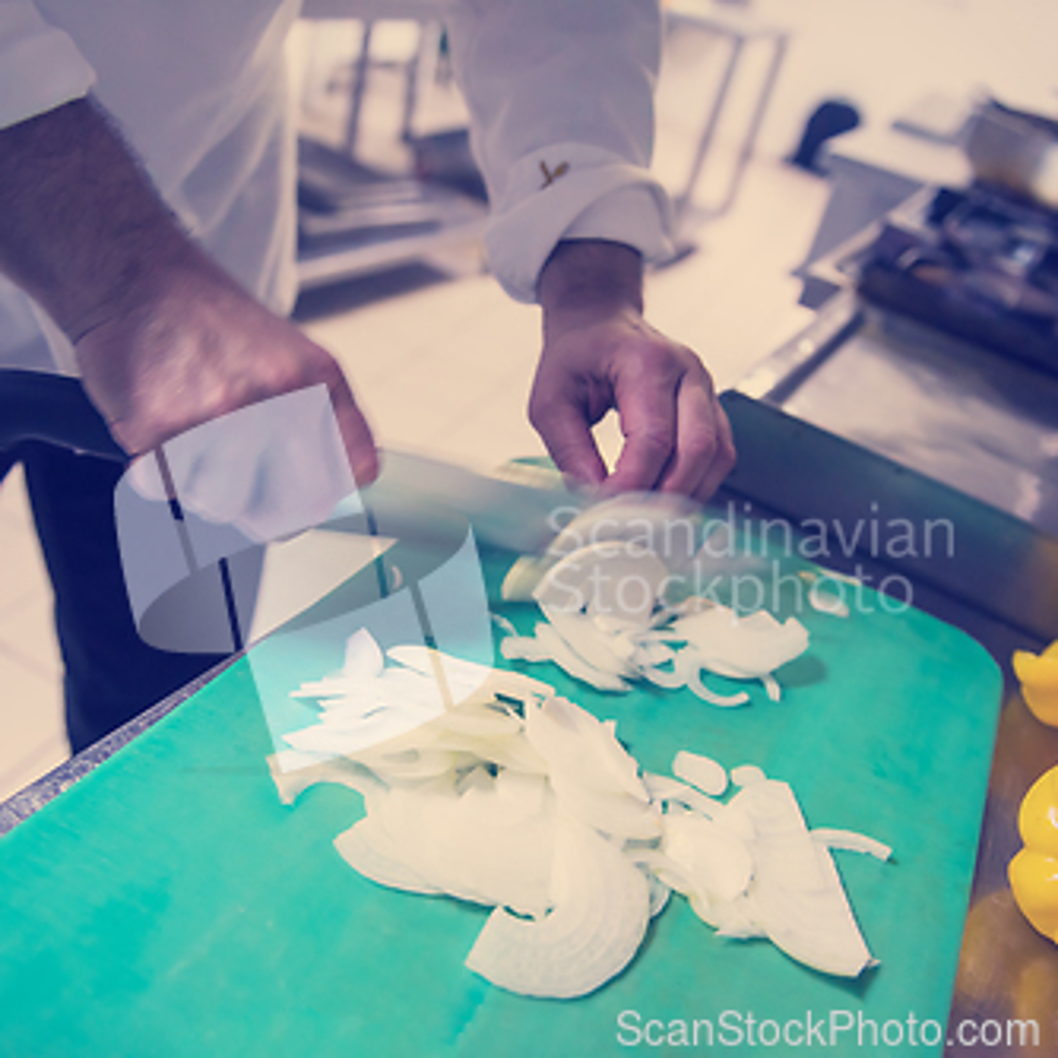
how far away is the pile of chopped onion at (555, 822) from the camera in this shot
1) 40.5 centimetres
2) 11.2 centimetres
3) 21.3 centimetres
1)

